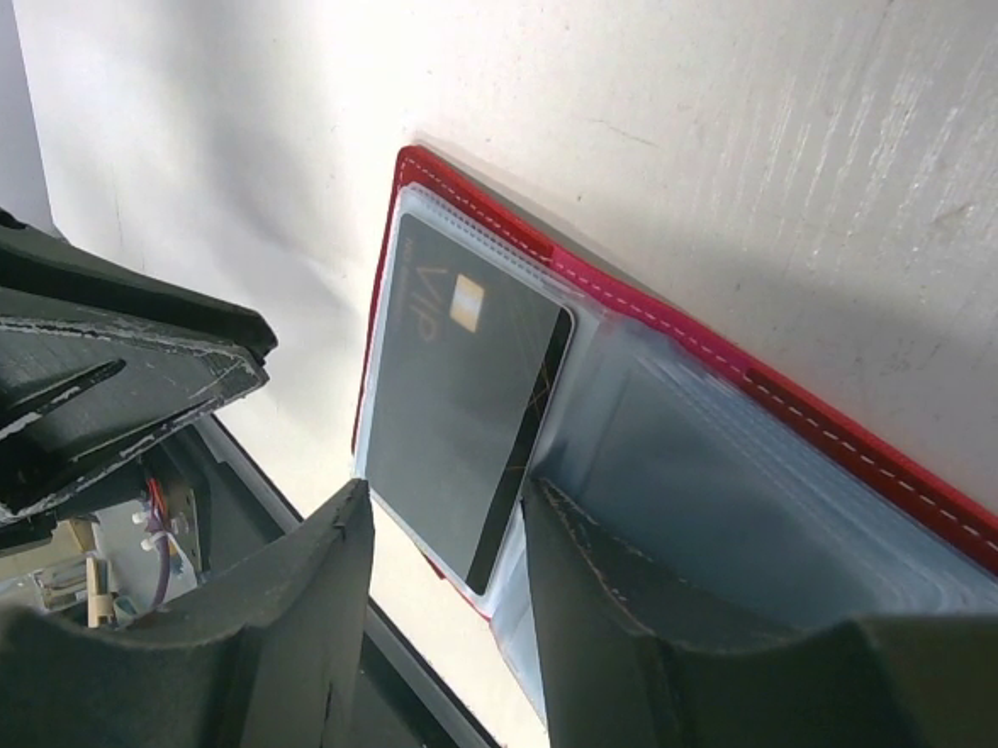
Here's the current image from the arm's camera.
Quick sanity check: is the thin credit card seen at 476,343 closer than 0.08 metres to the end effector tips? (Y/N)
Y
